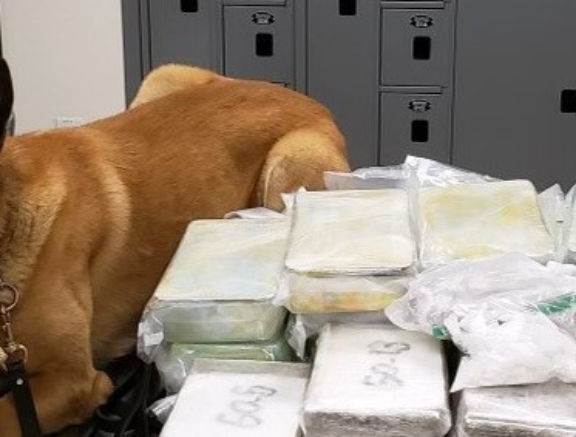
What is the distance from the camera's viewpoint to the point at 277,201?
196cm

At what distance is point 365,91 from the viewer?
13.3 ft

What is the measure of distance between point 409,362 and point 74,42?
3.13 meters

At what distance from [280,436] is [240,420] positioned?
0.18 feet

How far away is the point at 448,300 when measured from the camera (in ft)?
4.06

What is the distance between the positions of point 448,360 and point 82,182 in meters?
0.63

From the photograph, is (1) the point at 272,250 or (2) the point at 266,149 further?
(2) the point at 266,149

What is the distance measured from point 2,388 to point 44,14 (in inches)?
113

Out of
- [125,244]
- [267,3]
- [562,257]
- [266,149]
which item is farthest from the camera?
[267,3]

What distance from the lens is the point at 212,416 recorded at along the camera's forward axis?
46.9 inches

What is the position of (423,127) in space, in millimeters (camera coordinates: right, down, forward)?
(479, -321, 4051)

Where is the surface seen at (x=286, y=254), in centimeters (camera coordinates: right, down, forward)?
(0, 4, 142)

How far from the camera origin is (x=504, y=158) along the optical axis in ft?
13.4

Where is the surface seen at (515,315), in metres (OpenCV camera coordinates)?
(0.24, 0.10, 1.19)

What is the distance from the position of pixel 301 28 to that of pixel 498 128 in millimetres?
772

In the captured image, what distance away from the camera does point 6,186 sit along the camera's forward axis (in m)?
1.45

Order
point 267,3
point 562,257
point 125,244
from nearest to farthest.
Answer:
point 562,257
point 125,244
point 267,3

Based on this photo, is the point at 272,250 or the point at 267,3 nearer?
the point at 272,250

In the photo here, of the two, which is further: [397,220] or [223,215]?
[223,215]

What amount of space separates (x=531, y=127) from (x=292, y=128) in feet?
7.00

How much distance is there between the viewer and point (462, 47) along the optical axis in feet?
13.1

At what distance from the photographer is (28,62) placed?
414cm

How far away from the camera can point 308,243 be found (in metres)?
1.37
